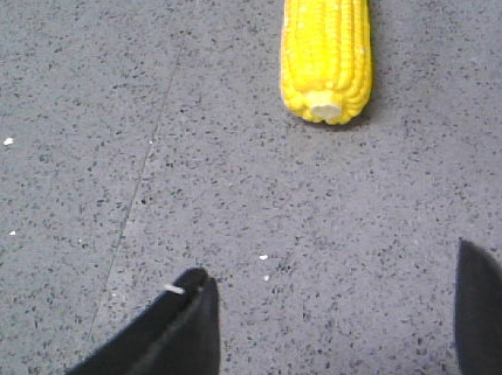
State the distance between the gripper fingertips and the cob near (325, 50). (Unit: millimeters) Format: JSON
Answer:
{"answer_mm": 206}
